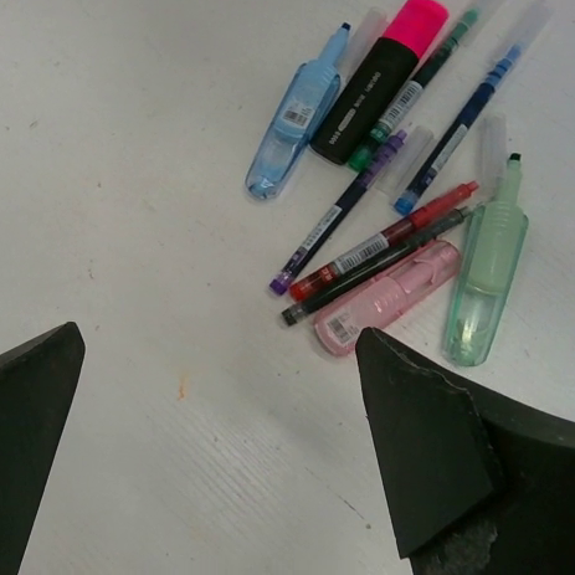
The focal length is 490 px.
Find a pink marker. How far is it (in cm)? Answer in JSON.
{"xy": [388, 299], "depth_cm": 25.1}
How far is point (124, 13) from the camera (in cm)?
32.3
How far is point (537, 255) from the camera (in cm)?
25.4
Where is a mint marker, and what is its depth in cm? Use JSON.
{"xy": [487, 271], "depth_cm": 24.5}
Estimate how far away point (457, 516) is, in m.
0.085
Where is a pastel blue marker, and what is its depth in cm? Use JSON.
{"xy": [291, 128], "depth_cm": 27.5}
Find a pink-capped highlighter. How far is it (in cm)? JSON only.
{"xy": [388, 72], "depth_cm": 26.9}
